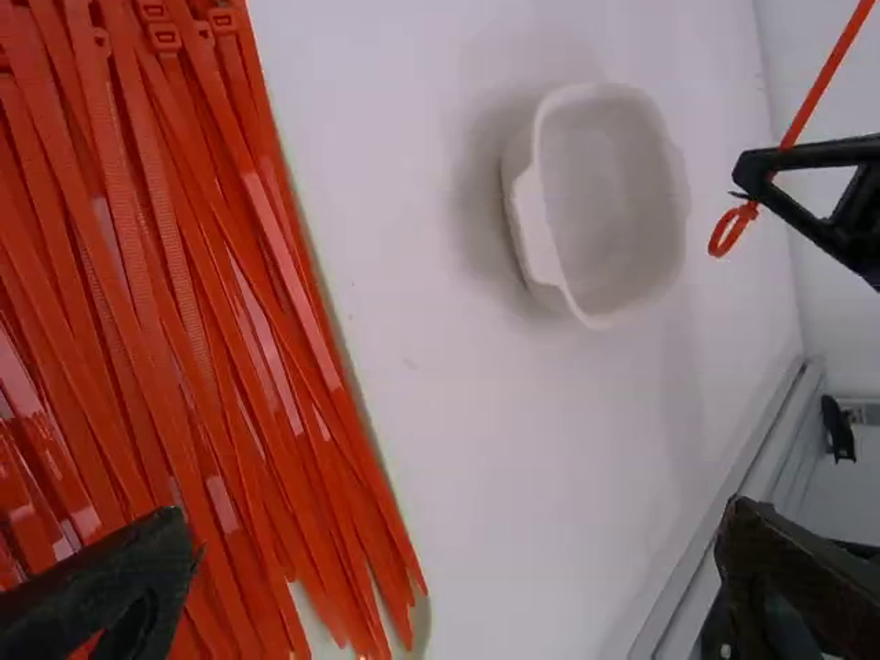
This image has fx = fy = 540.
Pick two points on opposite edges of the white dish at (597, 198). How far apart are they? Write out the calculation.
Physical size ≈ 14.3 cm
Edge pixels: (578, 86), (617, 318)
Size in the image = √((617 - 578)² + (318 - 86)²) = 235 px
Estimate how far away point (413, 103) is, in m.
0.274
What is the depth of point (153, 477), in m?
0.172
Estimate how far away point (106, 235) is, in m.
0.166
